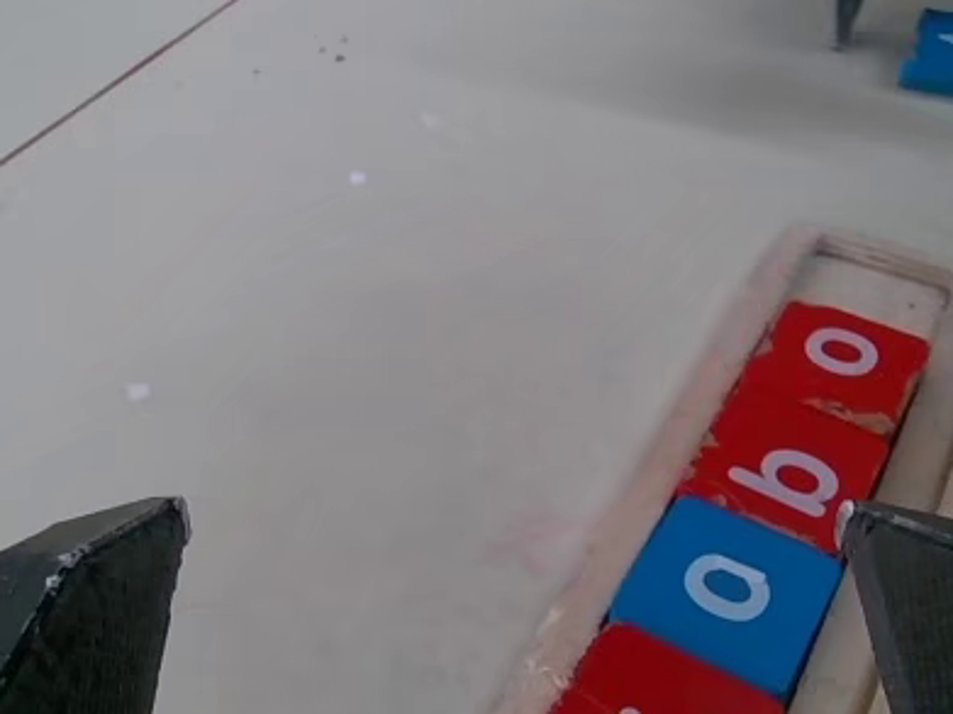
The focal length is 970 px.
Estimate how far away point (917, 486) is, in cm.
18.8
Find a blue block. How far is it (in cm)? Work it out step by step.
Position in the image: (727, 588)
Endpoints: (642, 550), (815, 630)
Apparent span = √((815 − 642)² + (630 − 550)²) = 191 px
Real span ≈ 3.2 cm
Distance from the camera = focal length × real span ÷ apparent span = 970 × 3.2 ÷ 191 = 16.3 cm
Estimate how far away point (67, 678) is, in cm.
7.3
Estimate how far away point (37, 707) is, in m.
0.068
